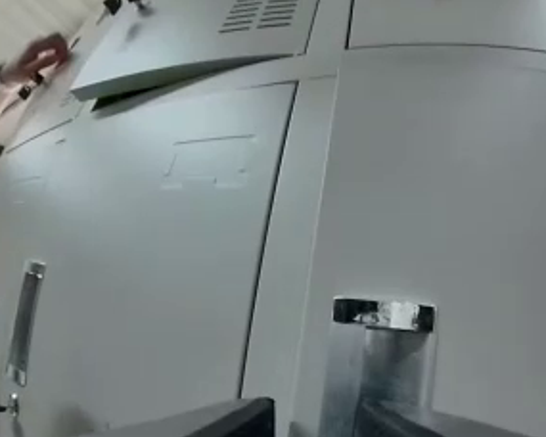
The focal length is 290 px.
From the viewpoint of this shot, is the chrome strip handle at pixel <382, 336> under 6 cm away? no
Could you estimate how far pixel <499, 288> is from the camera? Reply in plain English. By my estimate, pixel <499, 288> is 10.0 cm from the camera.
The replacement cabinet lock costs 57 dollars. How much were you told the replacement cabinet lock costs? 57 dollars
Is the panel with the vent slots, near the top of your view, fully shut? No, it is slightly open, with its lower edge sticking out from the cabinet.
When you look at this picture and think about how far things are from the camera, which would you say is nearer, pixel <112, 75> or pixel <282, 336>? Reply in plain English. In the depth comparison of pixel <112, 75> and pixel <282, 336>, the closer one is pixel <282, 336>.
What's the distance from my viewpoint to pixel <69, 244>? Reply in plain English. Pixel <69, 244> has a depth from the camera of 21.0 cm.
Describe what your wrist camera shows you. The view is filled by pale grey metal lockers or cabinets, seen at a tilt, with shiny handles on the lower doors and vent slots on a panel near the top. The dark tips of a gripper reach in from the bottom edge. Part of a person's hand is visible at the upper left.
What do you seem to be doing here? I seem to be reaching toward a handle on a metal locker or cabinet, perhaps to open its door.
